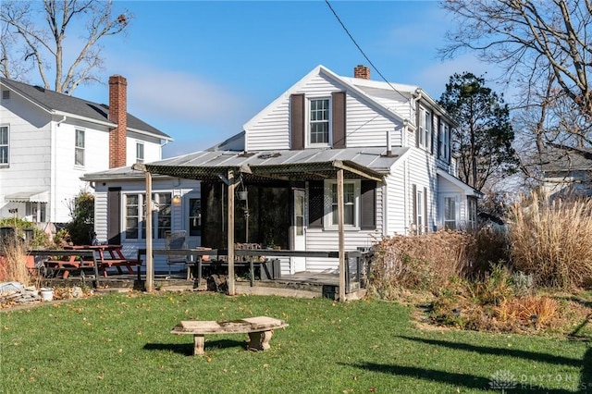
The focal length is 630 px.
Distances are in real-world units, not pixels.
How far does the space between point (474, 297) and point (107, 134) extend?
1871 centimetres

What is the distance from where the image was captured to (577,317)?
37.0 ft

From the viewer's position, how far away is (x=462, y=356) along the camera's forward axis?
8.22 m

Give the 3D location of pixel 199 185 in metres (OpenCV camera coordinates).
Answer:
(-2.91, -0.35, 19.05)

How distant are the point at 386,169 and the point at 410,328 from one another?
20.3 ft

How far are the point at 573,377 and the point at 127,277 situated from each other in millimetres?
11957

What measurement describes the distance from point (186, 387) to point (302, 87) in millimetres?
13341

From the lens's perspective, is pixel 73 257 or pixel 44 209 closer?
pixel 73 257

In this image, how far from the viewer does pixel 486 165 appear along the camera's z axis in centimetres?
3334

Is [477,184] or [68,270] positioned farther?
[477,184]

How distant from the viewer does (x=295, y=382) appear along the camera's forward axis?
693 cm

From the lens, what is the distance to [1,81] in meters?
24.5

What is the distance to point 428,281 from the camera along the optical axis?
555 inches

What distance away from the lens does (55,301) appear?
13.3 m

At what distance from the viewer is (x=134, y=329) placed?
32.7ft

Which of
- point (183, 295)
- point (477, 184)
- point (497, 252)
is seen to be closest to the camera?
point (183, 295)

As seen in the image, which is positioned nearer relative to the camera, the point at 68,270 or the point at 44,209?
the point at 68,270

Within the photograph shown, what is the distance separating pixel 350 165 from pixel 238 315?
4.13 meters

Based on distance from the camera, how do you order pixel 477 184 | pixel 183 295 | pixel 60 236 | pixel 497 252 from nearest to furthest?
1. pixel 183 295
2. pixel 497 252
3. pixel 60 236
4. pixel 477 184

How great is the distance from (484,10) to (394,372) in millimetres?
17605

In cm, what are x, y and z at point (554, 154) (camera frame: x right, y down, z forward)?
(964, -157, 2361)

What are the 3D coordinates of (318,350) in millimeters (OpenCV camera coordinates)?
(304, 2065, 8492)

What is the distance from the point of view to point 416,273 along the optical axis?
46.3 ft
